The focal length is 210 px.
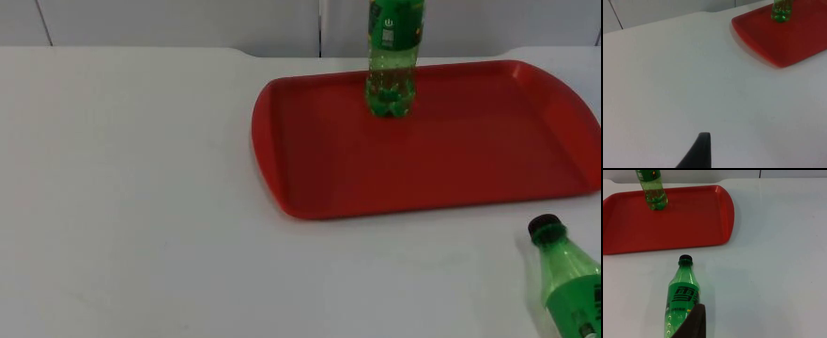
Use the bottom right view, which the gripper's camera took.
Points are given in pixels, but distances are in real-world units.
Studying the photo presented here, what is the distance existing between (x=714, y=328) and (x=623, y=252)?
0.956ft

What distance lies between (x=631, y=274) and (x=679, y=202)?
0.278 metres

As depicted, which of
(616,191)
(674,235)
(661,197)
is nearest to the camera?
(674,235)

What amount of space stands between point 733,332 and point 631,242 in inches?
13.40

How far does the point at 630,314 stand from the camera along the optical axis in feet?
1.389

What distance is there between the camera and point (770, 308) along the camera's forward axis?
416 millimetres

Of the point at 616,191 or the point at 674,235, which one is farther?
the point at 616,191

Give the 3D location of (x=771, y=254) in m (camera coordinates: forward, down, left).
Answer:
(0.502, -0.012, -0.133)

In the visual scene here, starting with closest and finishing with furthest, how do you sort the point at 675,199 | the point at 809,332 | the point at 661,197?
the point at 809,332
the point at 661,197
the point at 675,199

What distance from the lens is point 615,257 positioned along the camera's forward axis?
52.1 cm

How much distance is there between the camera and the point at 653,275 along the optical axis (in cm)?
48.0

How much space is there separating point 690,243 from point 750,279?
0.585 feet

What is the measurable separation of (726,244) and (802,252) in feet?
0.590

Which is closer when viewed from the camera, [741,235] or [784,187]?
[741,235]

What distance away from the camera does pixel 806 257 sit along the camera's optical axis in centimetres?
49.2

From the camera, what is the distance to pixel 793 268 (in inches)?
18.67

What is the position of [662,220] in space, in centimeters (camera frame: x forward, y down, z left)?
(59.7, -11.0, 14.5)

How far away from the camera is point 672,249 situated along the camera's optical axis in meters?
0.529

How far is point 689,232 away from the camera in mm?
560

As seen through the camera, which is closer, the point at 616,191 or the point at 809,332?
the point at 809,332

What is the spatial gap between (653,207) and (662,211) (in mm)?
27

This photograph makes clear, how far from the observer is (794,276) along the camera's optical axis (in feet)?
1.512

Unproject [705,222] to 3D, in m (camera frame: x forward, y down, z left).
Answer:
(0.584, -0.104, 0.024)
